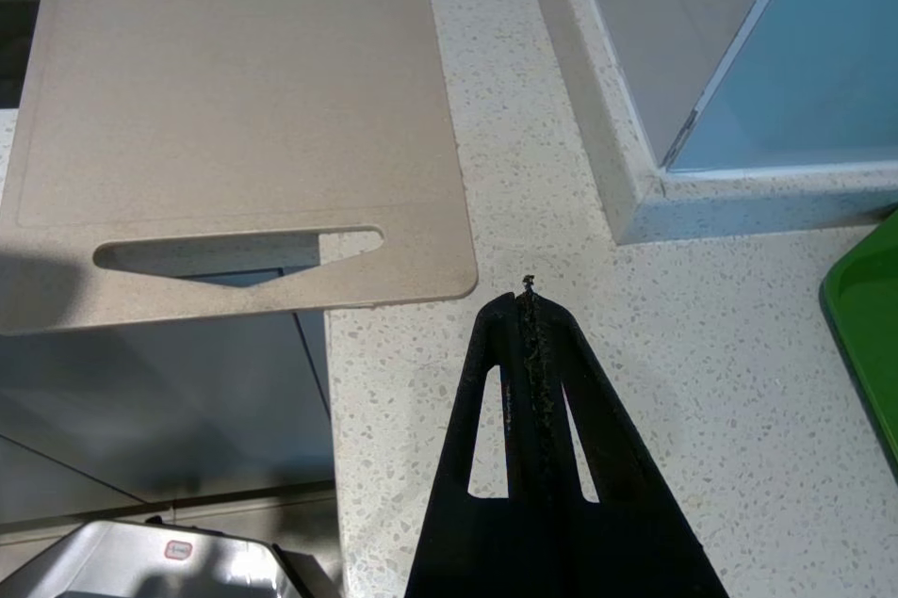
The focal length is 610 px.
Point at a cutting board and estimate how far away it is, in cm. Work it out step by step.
Location: (236, 135)
Endpoints: (9, 166), (452, 130)
Span in the image = √((452 − 9)² + (166 − 130)²) = 444 px
Real span ≈ 24.6 cm
Distance from the camera = focal length × real span / span in the image = 610 × 24.6 / 444 = 33.8 cm
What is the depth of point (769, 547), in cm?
30.3
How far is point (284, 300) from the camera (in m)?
0.33
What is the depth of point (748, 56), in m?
0.29
